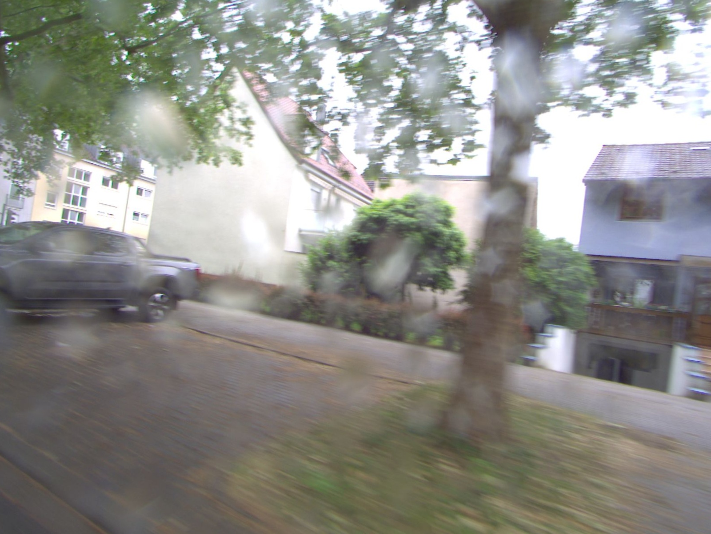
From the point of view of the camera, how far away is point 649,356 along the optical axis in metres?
16.1

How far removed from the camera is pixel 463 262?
1466cm

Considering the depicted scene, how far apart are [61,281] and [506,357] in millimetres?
7753

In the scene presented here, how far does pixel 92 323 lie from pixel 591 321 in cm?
1532

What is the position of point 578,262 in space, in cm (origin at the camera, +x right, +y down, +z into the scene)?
(735, -15, 1414)

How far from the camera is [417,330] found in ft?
36.8

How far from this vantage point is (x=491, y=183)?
3.81 m

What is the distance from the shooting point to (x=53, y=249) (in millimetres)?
7762

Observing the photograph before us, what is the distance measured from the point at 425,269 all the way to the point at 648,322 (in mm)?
7335

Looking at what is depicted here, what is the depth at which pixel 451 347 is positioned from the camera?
10.9 m

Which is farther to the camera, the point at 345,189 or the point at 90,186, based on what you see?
the point at 90,186

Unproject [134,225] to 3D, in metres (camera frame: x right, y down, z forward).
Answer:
(-24.53, -4.39, 50.07)

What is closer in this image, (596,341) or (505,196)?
(505,196)

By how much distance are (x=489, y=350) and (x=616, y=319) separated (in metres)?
12.9

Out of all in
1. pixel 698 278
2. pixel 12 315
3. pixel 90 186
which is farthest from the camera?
pixel 90 186

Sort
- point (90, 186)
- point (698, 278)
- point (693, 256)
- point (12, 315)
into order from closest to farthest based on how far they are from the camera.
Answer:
point (12, 315)
point (698, 278)
point (693, 256)
point (90, 186)

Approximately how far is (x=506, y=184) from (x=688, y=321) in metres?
12.7

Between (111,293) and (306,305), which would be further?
(306,305)

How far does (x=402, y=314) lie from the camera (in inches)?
453

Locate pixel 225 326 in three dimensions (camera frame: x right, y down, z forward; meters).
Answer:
(-2.93, 1.30, 10.02)

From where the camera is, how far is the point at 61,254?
318 inches

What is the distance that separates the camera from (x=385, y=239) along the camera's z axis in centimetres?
1369

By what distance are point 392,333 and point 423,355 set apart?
2412mm
